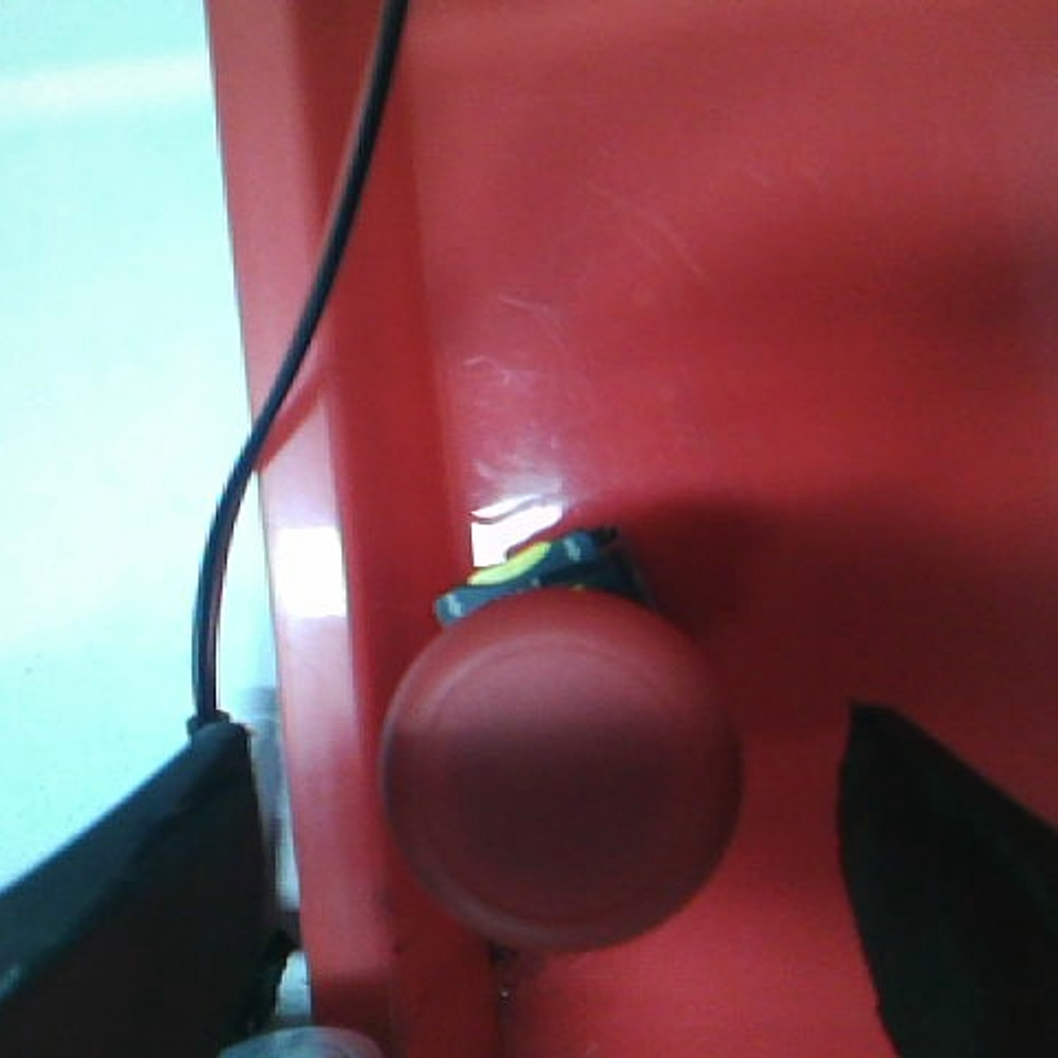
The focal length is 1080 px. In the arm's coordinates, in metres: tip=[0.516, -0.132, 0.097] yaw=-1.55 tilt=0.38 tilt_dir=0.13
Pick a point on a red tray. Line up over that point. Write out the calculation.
Red tray: at (838, 331)
Where the gripper would land: (572, 801)
Error right in the picture: about 0.044 m
Error up in the picture: about 0.061 m
Picture right, in the arm's axes = (cos(yaw), sin(yaw)) = (cos(-1.55), sin(-1.55)) = (0.021, -1.000)
Picture up, in the arm's axes = (-sin(yaw), cos(yaw)) = (1.000, 0.021)
Move = error right * picture right + error up * picture up = 0.044 * (0.021, -1.000) + 0.061 * (1.000, 0.021) = (0.062, -0.043) m
Goal = tip + move = (0.516, -0.132) + (0.062, -0.043) = (0.578, -0.175) m
Length of the move = sqrt(0.062^2 + (-0.043)^2) = 0.075 m
Lined up before moving (within 0.02 m)? 0.075 >= 0.02, so no
